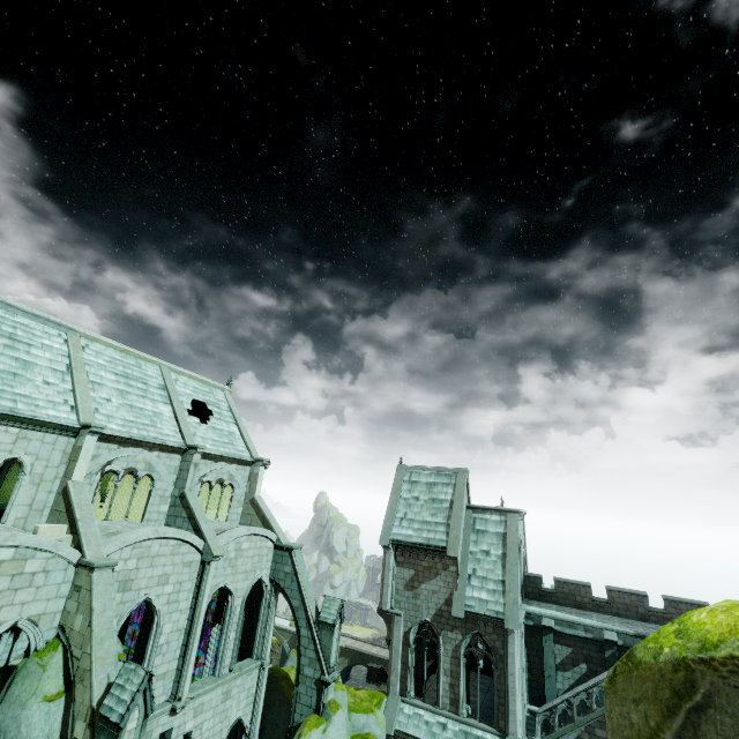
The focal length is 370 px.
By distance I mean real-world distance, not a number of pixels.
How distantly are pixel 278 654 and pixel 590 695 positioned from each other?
51.3 metres

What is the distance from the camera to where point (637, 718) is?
4.15 meters

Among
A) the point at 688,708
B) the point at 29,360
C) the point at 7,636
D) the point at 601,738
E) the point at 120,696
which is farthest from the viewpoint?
the point at 7,636

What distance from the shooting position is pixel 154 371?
82.0 feet

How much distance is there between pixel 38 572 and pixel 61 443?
5.67 m

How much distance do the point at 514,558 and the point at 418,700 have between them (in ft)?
33.5

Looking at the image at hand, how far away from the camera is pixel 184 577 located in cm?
1795

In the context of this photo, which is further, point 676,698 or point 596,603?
point 596,603

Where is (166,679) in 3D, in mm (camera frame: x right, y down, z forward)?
(-9255, 14159, 16875)

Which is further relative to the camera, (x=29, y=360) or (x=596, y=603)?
(x=596, y=603)

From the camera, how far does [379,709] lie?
71.5 feet

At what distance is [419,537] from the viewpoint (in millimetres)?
25031

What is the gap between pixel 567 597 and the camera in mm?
26141

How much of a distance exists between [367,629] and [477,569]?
62.9 m

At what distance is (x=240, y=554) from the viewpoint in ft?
69.6

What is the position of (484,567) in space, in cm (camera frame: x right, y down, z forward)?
(740, 1275, 2380)

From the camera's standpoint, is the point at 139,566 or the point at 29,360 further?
the point at 29,360

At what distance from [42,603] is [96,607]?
6.30ft

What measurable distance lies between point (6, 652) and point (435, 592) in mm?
27948

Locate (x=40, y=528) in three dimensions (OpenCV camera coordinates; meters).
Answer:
(-12.19, 5.89, 13.71)

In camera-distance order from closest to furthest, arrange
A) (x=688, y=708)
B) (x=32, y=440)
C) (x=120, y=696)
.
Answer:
1. (x=688, y=708)
2. (x=120, y=696)
3. (x=32, y=440)

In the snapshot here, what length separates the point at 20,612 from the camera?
12.4 metres

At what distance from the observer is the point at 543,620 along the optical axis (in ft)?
75.6
